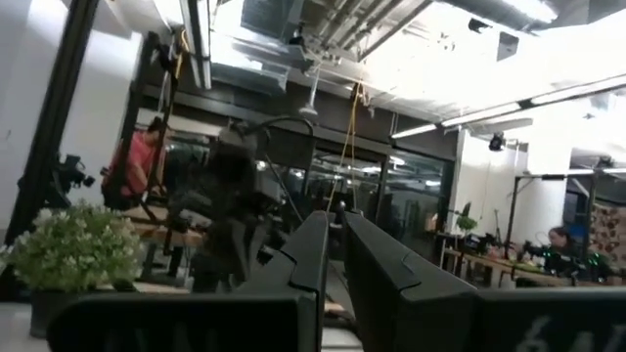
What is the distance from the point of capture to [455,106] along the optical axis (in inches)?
175.53

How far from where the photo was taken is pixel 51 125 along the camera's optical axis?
622mm

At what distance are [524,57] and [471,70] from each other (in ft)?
1.871

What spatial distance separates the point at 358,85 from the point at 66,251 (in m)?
4.532

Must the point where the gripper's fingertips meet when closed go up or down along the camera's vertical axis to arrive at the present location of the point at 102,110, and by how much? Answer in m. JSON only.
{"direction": "up", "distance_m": 0.598}

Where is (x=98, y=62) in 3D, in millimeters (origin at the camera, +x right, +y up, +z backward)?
(-1979, 1045, -2958)

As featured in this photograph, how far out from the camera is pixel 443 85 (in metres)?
4.101

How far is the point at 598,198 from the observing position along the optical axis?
357.1cm

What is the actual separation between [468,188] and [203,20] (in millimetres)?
4009

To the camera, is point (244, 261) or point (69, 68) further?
point (69, 68)

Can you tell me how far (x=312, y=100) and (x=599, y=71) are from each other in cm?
317.9

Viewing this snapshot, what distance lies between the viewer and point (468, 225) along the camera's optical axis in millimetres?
3436

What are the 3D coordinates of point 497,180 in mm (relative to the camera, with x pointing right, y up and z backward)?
(2563, -76, -4433)

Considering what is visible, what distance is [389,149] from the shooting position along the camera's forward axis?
4910 mm

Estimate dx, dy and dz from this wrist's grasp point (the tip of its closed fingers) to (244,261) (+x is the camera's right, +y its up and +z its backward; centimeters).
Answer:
(-9.1, -8.4, -27.3)

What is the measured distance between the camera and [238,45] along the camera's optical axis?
3.889 meters

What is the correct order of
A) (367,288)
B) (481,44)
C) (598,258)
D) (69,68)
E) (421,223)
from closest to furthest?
(367,288), (69,68), (598,258), (481,44), (421,223)

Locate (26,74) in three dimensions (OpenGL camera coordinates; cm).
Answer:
(-245.2, 86.1, -274.9)

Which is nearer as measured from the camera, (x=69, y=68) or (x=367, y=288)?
(x=367, y=288)

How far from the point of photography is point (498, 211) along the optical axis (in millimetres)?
4277

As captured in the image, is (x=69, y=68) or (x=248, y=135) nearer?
(x=248, y=135)

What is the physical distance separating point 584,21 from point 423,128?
102.76 inches

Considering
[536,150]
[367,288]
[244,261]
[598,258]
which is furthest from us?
[536,150]

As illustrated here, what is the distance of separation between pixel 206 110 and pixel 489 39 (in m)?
3.493

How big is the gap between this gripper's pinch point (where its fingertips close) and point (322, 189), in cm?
452.5

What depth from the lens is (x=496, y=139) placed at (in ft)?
14.752

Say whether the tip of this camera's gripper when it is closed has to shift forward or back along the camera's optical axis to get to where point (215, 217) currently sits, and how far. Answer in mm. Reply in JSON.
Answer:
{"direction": "forward", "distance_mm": 292}
